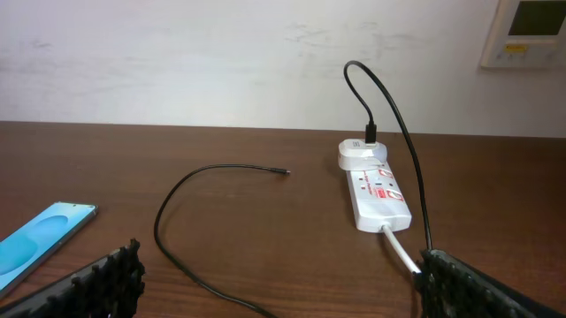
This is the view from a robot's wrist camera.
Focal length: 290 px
**Tell the distance of the fingers tips to the phone.**
roughly 365 millimetres

